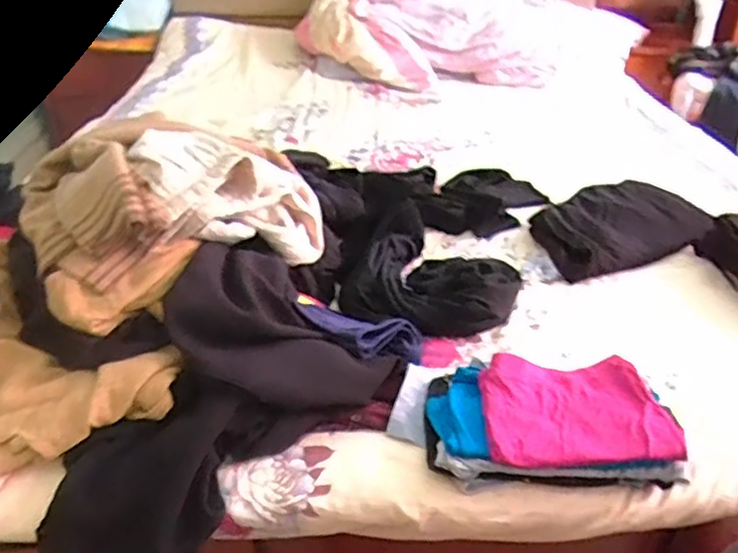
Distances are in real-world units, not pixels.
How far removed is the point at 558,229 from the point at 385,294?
36.1 centimetres

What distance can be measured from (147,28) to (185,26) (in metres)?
0.19

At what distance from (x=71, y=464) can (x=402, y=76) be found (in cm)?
161.9

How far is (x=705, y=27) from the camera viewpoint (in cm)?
208.1

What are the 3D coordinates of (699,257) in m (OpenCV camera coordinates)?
(0.539, -0.031, 1.000)

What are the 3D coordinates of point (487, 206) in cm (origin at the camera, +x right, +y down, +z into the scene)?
(20.9, -12.2, 110.0)

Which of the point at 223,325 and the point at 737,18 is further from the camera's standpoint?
the point at 737,18

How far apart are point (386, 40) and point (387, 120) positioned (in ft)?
1.47

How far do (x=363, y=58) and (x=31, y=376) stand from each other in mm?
1532

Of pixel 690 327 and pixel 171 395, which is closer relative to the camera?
pixel 171 395

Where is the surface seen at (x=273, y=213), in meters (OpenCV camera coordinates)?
(-0.122, -0.080, 0.816)

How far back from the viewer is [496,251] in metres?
1.08

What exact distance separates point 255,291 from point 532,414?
0.32m

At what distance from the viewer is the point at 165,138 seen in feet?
2.44

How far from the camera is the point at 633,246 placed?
3.430 feet

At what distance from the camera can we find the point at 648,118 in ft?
5.76

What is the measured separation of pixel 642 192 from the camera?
117.1 cm

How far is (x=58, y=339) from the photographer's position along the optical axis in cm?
68.8

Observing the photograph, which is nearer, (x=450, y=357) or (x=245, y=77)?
(x=450, y=357)

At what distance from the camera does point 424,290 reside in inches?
34.15

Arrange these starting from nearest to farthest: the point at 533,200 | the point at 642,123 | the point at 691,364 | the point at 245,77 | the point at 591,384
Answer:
the point at 591,384
the point at 691,364
the point at 533,200
the point at 642,123
the point at 245,77

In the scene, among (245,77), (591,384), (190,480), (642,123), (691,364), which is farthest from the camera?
(245,77)

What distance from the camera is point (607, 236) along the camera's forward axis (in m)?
1.06
